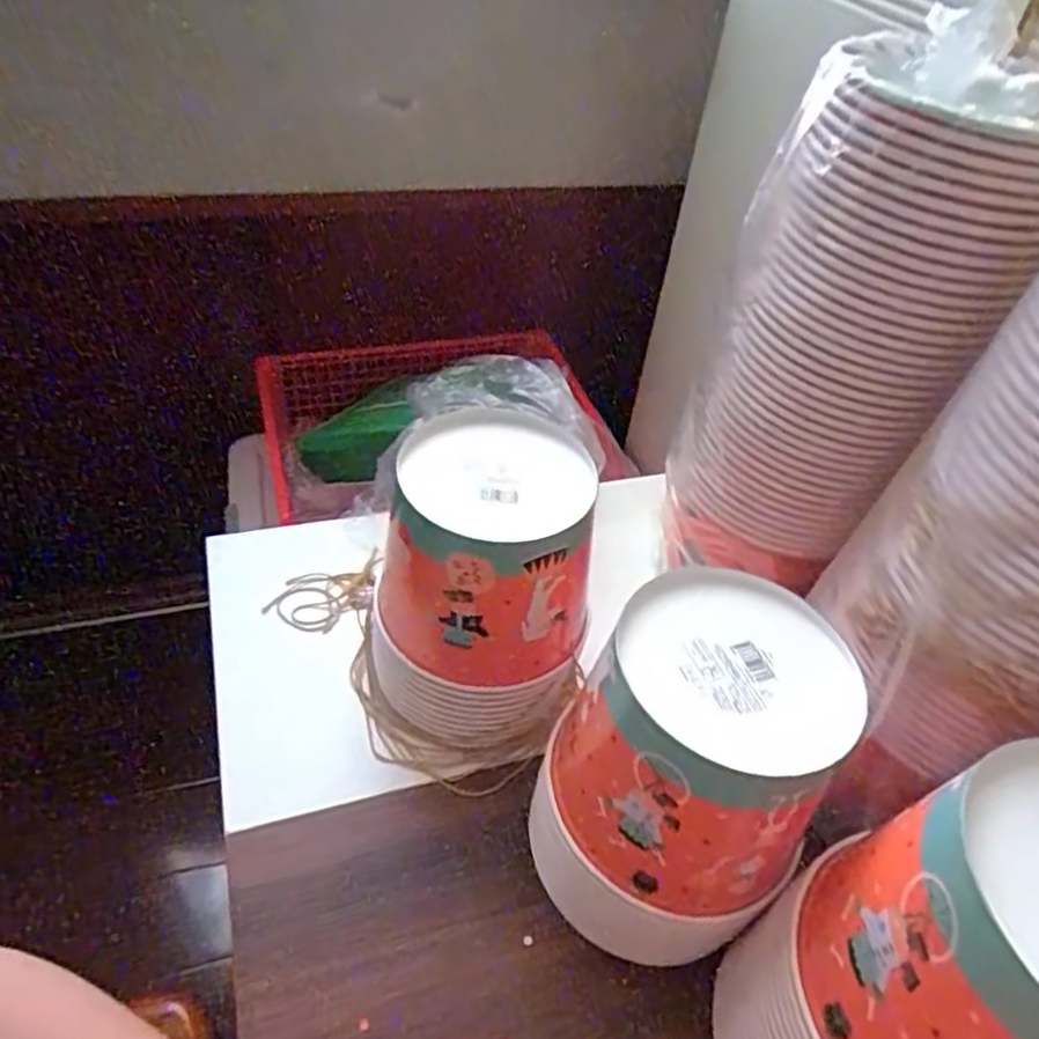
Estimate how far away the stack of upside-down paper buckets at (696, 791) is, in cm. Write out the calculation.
Endpoints: (781, 587), (598, 947)
Physical size: about 24.6 cm
Size in the image = sqrt((781 - 598)^2 + (947 - 587)^2) = 404 px
Focal length: about 740 px
Distance = focal length * physical size / size in the image = 740 * 24.6 / 404 = 45.1 cm
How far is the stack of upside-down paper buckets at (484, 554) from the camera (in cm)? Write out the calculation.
Endpoints: (511, 409), (458, 743)
Physical size: about 24.5 cm
Size in the image = sqrt((511 - 458)^2 + (743 - 409)^2) = 338 px
Distance = focal length * physical size / size in the image = 740 * 24.5 / 338 = 53.6 cm
